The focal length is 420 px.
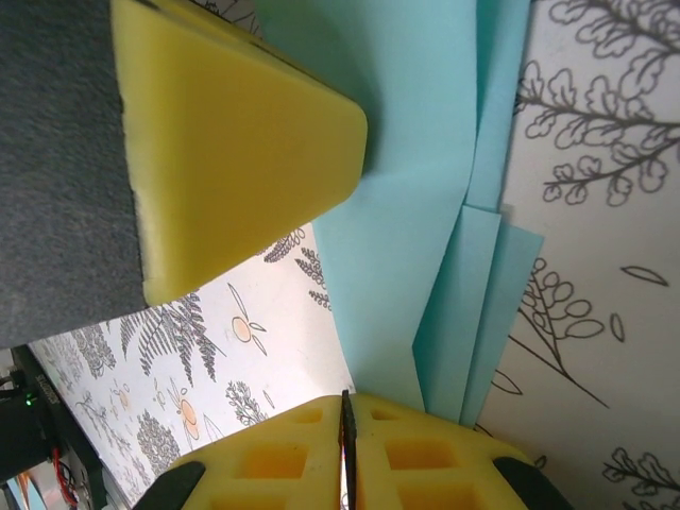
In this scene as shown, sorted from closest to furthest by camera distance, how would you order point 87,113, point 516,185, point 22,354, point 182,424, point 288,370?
point 87,113
point 516,185
point 288,370
point 182,424
point 22,354

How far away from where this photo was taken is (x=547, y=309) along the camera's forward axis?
0.198ft

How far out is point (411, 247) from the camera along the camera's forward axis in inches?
2.84

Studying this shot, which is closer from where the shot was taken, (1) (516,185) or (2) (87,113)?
(2) (87,113)

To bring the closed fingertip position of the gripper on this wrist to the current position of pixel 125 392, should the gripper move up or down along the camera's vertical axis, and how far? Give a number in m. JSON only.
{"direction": "down", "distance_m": 0.036}

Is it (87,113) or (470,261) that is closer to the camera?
(87,113)

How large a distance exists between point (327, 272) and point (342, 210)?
1.4 centimetres

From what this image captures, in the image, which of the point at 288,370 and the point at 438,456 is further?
the point at 288,370

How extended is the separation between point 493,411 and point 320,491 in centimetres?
3.3

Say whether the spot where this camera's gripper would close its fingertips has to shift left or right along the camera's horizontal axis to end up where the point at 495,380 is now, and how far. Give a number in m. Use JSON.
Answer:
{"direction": "right", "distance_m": 0.024}

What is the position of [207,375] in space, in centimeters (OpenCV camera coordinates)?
(-4.7, 4.2, 14.2)

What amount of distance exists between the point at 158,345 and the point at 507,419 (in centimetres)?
14.1

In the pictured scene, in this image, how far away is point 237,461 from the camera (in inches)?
2.47

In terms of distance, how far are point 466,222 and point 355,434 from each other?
40mm

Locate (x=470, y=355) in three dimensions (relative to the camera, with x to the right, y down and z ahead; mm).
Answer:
(22, 17, 70)

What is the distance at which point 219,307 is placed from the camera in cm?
12.5

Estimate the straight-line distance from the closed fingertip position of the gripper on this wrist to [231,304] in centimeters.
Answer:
4.8

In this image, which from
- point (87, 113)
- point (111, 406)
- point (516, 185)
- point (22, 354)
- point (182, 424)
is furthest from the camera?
point (22, 354)

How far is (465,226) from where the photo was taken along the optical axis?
6.5 centimetres

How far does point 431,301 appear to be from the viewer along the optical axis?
0.073 meters

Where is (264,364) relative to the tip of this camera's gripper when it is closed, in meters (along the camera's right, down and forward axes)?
(-0.023, -0.005, 0.023)

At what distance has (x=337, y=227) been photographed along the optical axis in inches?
3.22

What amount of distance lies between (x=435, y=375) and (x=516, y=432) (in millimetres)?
16

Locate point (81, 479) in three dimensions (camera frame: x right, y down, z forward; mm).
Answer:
(-205, 176, 321)

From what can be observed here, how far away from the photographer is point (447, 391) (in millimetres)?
75

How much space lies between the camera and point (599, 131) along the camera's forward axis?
0.051 m

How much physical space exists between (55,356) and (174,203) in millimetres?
353
